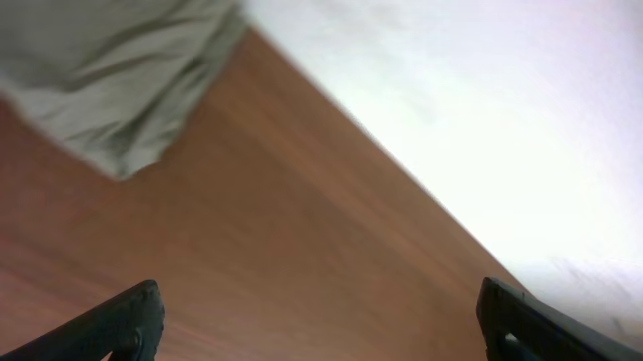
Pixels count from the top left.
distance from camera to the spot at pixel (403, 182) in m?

0.612

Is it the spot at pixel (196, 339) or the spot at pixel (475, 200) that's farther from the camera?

spot at pixel (475, 200)

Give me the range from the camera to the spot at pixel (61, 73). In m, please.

0.317

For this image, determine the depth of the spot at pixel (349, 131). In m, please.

0.559

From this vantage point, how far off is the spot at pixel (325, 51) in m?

0.479

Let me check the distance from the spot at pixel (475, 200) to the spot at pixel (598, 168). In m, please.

0.196

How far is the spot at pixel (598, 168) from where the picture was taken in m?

0.440

